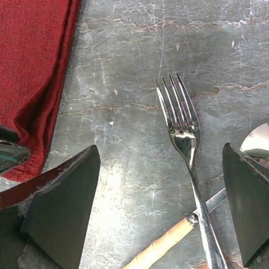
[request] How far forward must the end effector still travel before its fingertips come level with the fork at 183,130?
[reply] 1.4 in.
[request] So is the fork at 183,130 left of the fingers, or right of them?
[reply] Right, I think.
